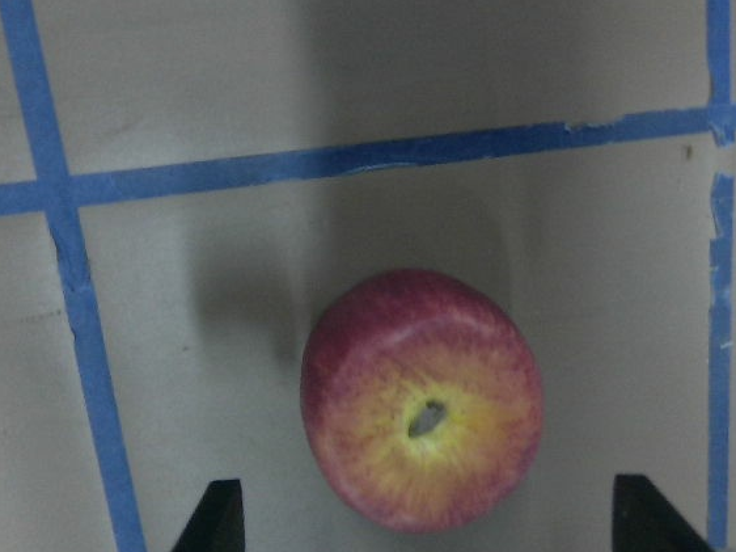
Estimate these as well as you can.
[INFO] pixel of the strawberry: not in view
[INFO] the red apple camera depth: 16.9 cm
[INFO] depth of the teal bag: no teal bag visible
